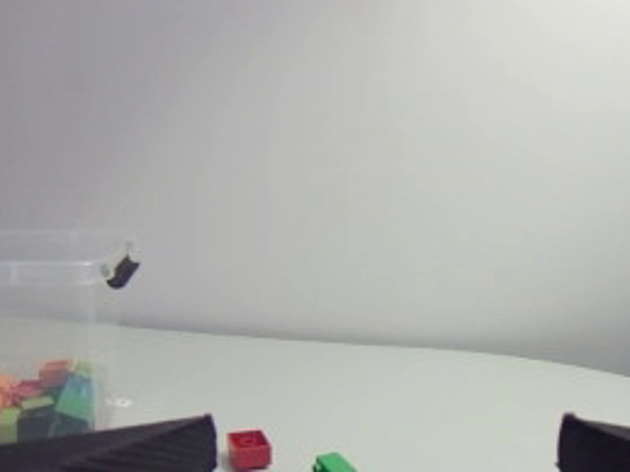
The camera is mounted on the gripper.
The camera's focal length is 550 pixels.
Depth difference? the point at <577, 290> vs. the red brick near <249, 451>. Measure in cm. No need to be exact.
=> 34cm
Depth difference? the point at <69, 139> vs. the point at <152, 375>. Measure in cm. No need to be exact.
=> 17cm
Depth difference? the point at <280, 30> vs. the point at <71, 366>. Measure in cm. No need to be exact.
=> 36cm
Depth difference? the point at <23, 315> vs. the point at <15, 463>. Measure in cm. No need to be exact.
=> 32cm
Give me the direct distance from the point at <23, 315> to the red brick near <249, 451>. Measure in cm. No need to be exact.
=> 21cm
